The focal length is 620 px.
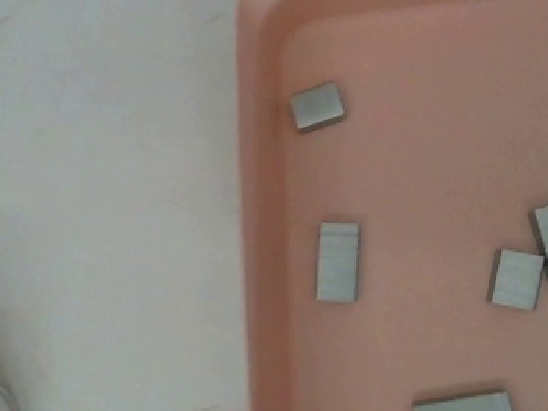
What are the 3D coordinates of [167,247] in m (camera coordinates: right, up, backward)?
(-0.038, -0.015, -0.214)

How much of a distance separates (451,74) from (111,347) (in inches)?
5.77

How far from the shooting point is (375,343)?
19.9 cm

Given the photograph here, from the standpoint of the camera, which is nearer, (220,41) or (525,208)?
(525,208)

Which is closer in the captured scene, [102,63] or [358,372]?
[358,372]

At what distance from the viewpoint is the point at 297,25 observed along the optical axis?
0.698 ft

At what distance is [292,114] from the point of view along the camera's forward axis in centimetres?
21.1

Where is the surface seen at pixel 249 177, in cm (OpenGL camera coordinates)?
(-0.7, 0.8, -17.5)

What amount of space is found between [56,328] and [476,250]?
14.6cm

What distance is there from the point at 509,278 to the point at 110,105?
146 mm

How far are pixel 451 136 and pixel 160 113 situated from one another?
99 millimetres

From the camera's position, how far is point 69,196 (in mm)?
221

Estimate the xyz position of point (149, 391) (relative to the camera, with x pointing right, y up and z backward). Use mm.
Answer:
(-44, -65, -208)

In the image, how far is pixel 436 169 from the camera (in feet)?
0.67

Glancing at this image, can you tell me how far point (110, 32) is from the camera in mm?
227

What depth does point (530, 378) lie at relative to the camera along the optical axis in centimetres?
19.2

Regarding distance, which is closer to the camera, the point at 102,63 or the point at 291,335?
the point at 291,335

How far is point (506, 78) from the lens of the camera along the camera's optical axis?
0.20 metres

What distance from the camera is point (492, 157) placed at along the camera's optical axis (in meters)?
0.20
